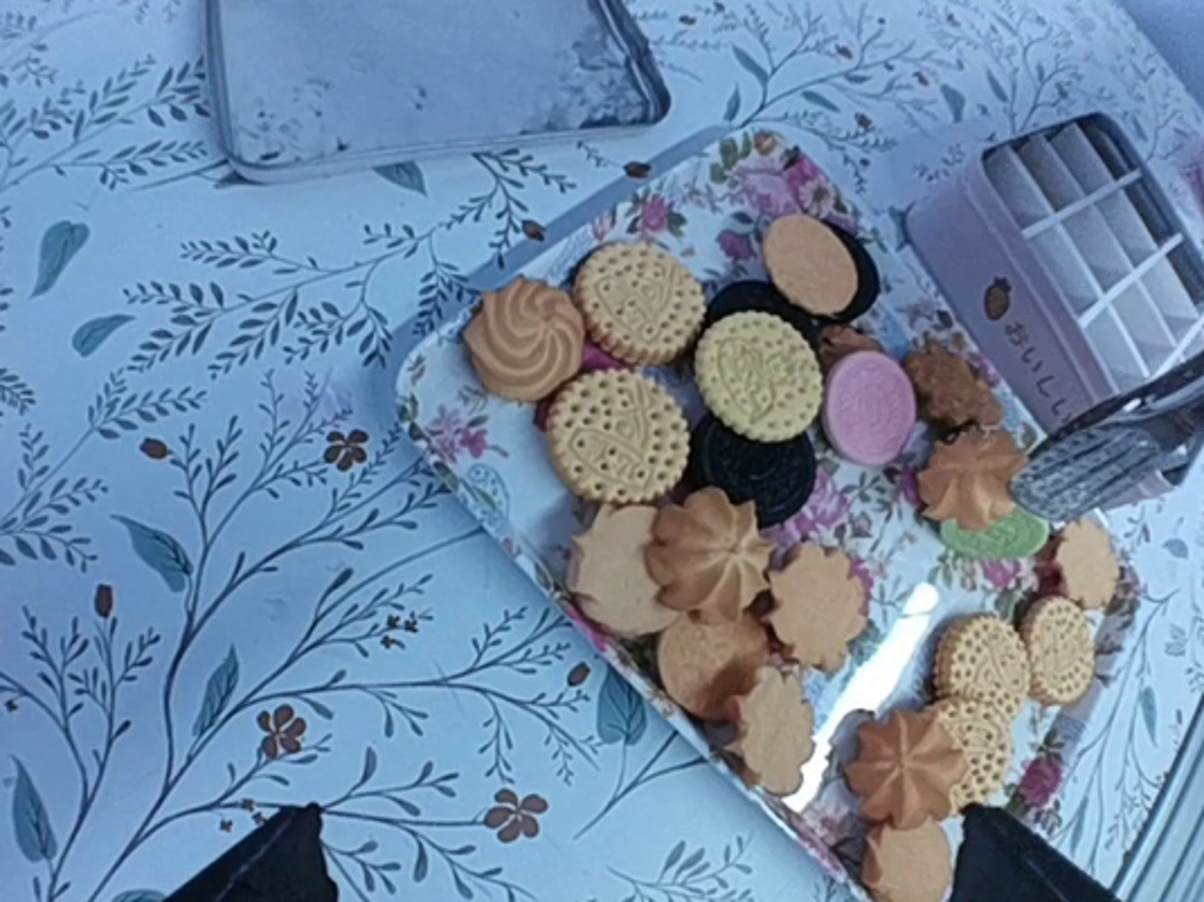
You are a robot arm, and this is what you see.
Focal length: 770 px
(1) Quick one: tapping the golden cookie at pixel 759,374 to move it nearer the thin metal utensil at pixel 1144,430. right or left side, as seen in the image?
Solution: left
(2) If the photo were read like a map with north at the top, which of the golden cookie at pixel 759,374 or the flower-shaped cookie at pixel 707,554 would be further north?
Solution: the golden cookie
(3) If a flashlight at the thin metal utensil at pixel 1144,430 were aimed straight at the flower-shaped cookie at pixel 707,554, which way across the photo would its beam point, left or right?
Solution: left
